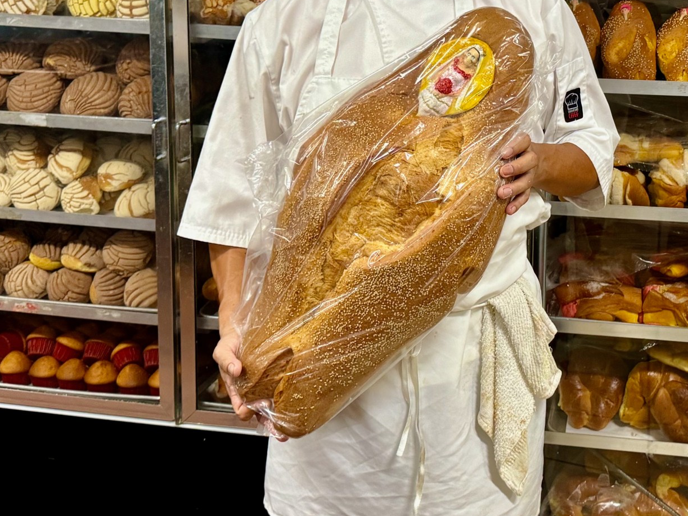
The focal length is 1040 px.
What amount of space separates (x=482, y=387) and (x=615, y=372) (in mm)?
683

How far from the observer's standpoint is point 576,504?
242cm

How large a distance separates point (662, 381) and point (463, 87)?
106 cm

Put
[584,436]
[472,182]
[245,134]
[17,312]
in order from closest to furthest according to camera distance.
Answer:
[472,182]
[245,134]
[584,436]
[17,312]

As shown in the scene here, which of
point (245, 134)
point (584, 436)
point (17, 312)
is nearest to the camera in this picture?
point (245, 134)

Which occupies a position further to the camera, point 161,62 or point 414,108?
point 161,62

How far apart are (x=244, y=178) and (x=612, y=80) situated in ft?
2.56

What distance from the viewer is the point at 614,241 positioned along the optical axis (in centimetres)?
235

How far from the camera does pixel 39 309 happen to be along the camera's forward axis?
2.81m

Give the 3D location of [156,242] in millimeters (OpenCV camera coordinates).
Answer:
(-438, -42, 2597)

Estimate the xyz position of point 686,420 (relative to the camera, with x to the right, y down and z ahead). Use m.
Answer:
(0.76, 0.36, 2.28)

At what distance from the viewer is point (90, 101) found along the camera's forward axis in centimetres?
262

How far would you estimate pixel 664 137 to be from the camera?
7.22 ft

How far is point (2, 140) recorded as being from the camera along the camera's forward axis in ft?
9.34

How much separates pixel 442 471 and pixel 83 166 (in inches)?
53.0

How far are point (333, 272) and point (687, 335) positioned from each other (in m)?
0.94

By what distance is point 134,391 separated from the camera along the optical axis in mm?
2825

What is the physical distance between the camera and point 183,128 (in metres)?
2.51

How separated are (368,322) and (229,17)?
1153 millimetres

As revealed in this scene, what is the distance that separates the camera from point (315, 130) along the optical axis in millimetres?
1699

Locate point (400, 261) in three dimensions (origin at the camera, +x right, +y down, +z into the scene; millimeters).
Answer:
(85, 4, 1550)

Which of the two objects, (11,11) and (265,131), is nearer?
(265,131)
